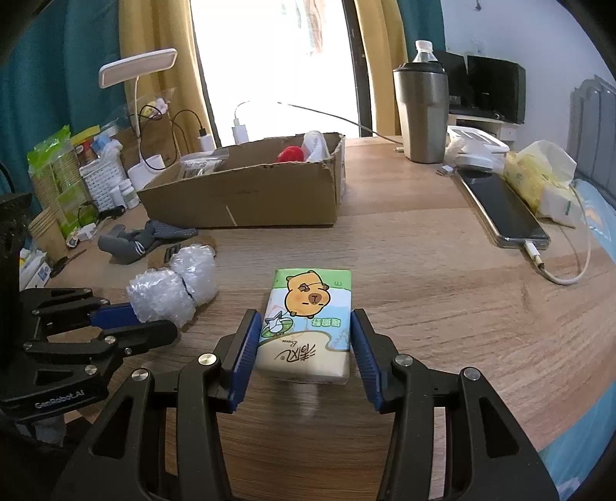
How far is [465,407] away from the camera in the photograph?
4.8cm

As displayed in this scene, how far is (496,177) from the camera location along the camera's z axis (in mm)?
250

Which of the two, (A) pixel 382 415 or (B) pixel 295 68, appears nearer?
(A) pixel 382 415

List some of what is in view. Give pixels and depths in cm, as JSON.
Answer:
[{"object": "tissue pack", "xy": [308, 320], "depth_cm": 11.5}, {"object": "phone", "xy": [501, 208], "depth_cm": 19.5}]

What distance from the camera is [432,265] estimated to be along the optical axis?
6.67 inches

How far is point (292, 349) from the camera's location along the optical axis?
0.105m

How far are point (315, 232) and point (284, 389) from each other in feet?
0.489

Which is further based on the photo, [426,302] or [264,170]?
[264,170]

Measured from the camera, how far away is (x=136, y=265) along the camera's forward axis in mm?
242

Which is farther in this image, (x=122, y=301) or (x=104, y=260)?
(x=104, y=260)

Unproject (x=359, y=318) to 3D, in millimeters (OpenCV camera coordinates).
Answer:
(26, 32, 108)

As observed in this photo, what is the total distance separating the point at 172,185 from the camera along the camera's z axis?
0.226m

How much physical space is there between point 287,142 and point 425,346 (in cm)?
28.6

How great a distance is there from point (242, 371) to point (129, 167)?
2.056 feet

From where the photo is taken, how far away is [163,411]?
0.201ft

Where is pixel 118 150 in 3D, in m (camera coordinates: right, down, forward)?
(-0.433, -0.238, 0.388)

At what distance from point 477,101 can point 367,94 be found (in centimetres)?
90.0

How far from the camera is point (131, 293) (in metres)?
0.123
